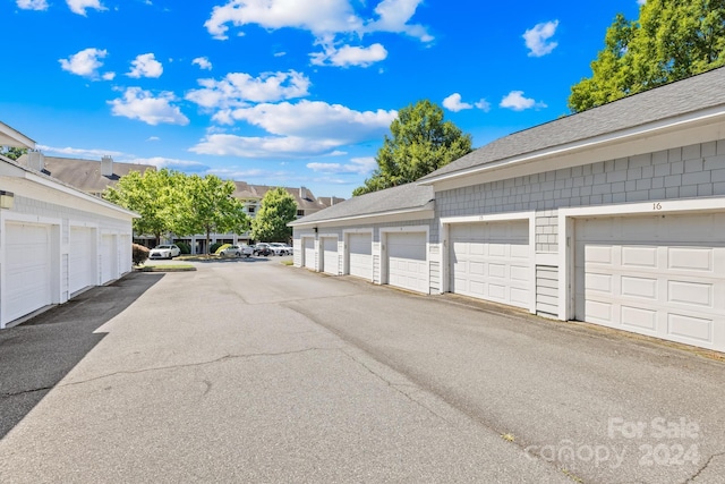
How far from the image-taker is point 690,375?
4574 mm

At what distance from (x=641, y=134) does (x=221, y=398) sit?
23.7 ft

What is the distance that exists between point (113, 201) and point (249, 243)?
66.2ft

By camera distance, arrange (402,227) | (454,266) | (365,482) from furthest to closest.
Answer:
(402,227) > (454,266) > (365,482)

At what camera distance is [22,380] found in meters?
4.64

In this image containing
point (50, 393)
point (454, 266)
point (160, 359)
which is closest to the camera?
point (50, 393)

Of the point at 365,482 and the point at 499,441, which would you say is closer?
the point at 365,482

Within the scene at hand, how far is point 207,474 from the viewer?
2.73 metres

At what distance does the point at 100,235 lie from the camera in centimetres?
1462

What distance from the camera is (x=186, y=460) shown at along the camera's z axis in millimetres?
2912

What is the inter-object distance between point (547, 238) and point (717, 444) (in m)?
5.24

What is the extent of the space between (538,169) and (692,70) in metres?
15.4

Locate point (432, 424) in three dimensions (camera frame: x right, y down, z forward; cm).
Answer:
(65, 171, 346)

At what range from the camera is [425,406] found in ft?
12.6

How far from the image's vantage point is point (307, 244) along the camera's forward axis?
2317 cm

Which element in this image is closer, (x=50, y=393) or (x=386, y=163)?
(x=50, y=393)

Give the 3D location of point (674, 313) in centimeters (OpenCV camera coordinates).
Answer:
(504, 115, 596)

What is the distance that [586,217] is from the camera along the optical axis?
7207mm

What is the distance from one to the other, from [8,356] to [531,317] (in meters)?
9.32

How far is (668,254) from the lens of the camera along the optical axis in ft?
19.7

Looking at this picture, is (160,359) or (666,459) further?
(160,359)

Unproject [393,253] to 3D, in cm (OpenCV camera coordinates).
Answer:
(120, 44, 1418)

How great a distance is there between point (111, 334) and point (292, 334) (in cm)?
350
